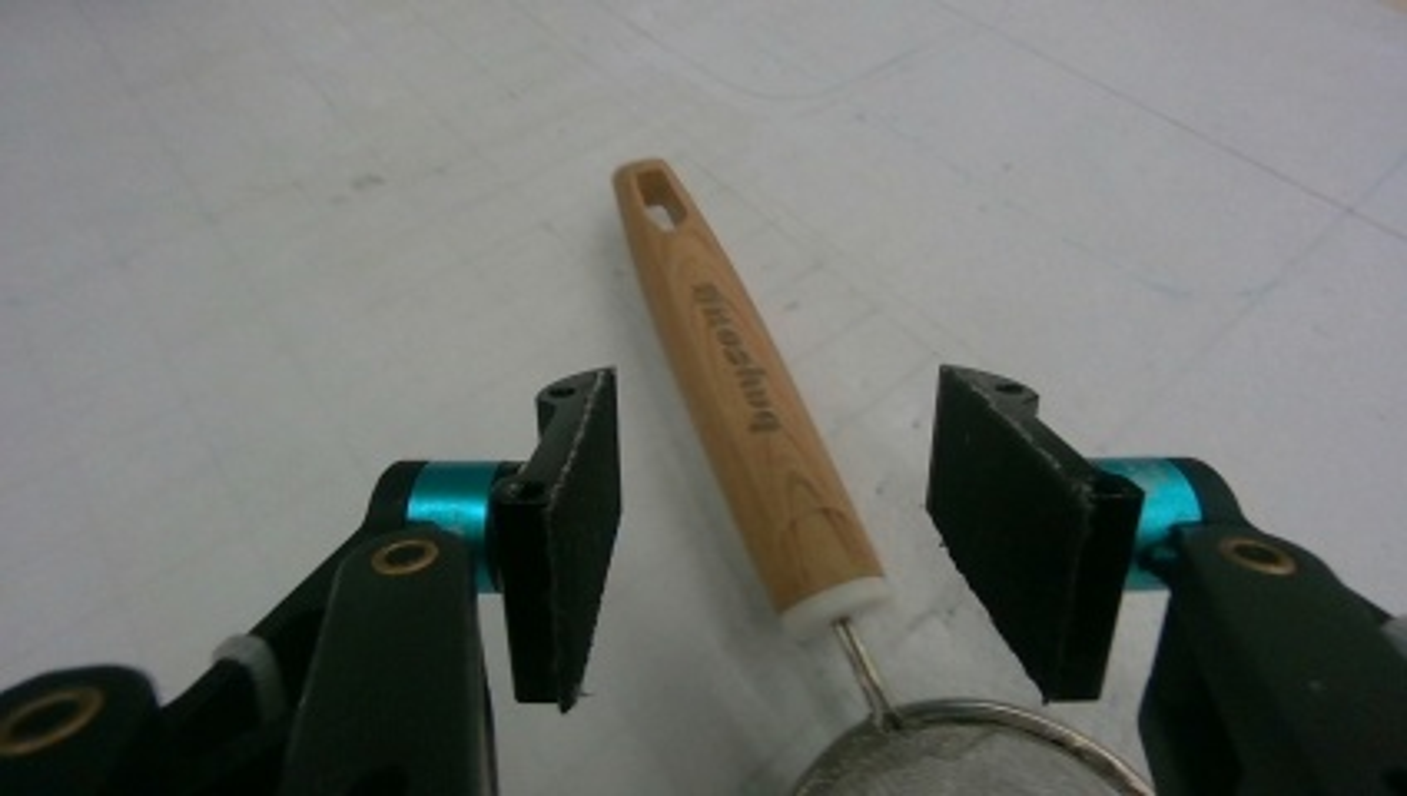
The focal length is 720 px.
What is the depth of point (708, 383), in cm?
14.4
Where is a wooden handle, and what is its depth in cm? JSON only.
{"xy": [741, 389], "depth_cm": 14.1}
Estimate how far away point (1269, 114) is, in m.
0.230
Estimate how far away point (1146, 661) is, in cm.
12.5
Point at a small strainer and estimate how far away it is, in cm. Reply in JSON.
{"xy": [970, 754], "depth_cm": 9.2}
